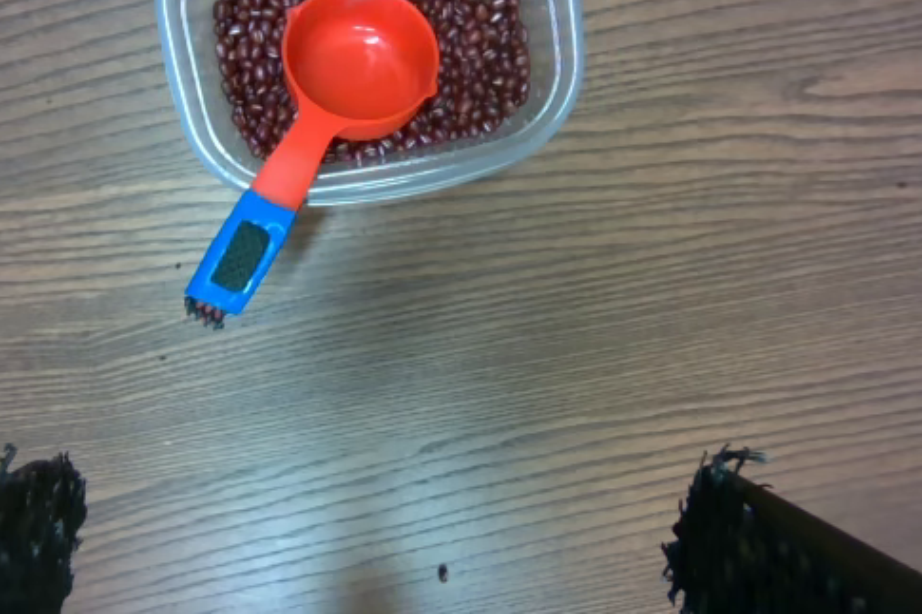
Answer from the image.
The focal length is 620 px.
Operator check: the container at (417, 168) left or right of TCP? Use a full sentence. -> In the photo, the container at (417, 168) is found to the right of the gripper.
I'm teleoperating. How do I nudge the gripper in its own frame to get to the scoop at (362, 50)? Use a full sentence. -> Measured from the fingertips in the gripper's frame, the scoop at (362, 50) lies 1.3 centimetres to the left, 4.6 centimetres up and 21.2 centimetres forward.
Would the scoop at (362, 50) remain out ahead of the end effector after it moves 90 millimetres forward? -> Yes.
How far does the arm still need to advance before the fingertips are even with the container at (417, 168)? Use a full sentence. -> Ignoring sideways offset, the container at (417, 168) is ahead of the fingertips along the gripper's pointing direction by 17.0 centimetres.
